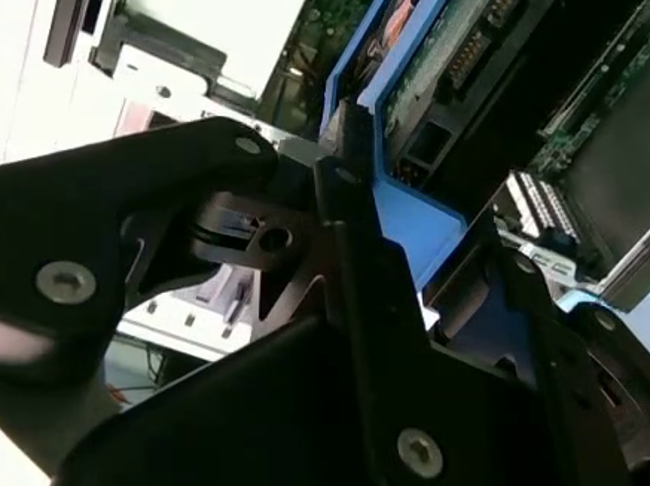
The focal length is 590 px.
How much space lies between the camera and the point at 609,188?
397mm

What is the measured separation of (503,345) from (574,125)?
0.399 meters

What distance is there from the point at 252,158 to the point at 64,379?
0.050 meters

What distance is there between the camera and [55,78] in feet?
1.534

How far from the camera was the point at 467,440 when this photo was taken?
0.244ft

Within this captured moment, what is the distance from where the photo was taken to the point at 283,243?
11.1 cm

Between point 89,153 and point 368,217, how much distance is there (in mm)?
46

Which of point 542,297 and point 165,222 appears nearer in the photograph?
point 165,222

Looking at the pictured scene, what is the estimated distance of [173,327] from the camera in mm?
623

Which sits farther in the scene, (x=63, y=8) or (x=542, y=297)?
(x=63, y=8)

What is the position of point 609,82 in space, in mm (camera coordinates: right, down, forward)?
(217, -122, 428)

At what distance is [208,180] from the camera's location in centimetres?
9.7

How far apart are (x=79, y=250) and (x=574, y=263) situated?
321mm

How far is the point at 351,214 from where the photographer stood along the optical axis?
10.3cm

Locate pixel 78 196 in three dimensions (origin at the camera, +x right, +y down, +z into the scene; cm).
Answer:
(-3.3, -0.6, 8.1)

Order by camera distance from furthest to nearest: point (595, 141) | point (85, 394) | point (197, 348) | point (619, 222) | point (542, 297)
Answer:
1. point (197, 348)
2. point (595, 141)
3. point (619, 222)
4. point (542, 297)
5. point (85, 394)

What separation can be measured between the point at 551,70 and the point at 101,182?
88 millimetres

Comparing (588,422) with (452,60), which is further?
(452,60)

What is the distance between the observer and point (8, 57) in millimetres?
459

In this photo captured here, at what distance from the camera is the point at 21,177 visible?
79 mm

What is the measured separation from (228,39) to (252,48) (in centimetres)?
1.2

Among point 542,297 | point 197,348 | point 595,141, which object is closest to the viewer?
point 542,297

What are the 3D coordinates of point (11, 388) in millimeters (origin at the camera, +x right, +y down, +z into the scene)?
(-35, 16, 68)
